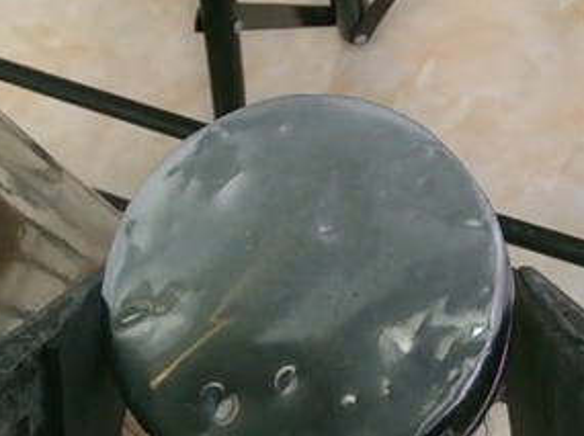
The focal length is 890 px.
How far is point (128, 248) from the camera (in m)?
0.128
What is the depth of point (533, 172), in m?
0.428
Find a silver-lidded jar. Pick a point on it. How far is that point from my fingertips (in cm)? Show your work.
Where the fingertips would meet: at (321, 286), depth: about 14.9 cm
Silver-lidded jar: at (306, 271), depth: about 12.2 cm
Forward = object depth - fingertip depth = 12.2 - 14.9 = -2.7 cm
Right of the fingertips: about -0.1 cm
Down from the fingertips: about -0.6 cm
Distance = sqrt(forward^2 + right^2 + down^2) = sqrt((-2.7)^2 + (-0.1)^2 + (-0.6)^2) = 2.8 cm
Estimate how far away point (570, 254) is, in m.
0.171
